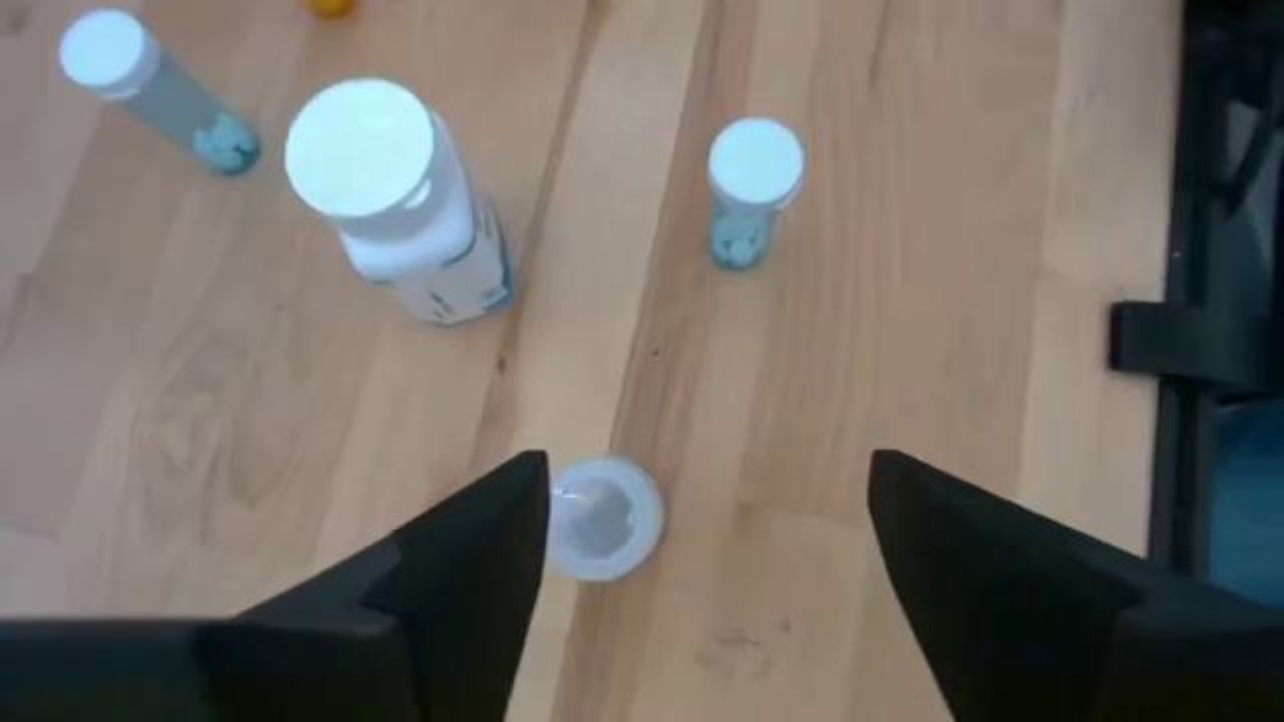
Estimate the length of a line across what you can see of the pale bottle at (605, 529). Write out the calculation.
Actual size ≈ 3.1 cm
Opposite edges: (605, 458), (605, 580)
Size in pixels = 580 − 458 = 122 px
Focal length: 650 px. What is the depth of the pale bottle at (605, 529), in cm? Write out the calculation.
Depth = focal length × actual size / size in pixels = 650 × 3.1 / 122 = 16.5 cm
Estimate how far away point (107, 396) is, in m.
0.237
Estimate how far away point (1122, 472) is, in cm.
22.2
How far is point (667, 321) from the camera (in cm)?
23.6
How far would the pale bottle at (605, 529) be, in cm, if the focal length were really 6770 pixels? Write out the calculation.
Depth = focal length × actual size / size in pixels = 6770 × 3.1 / 122 = 172.0 cm
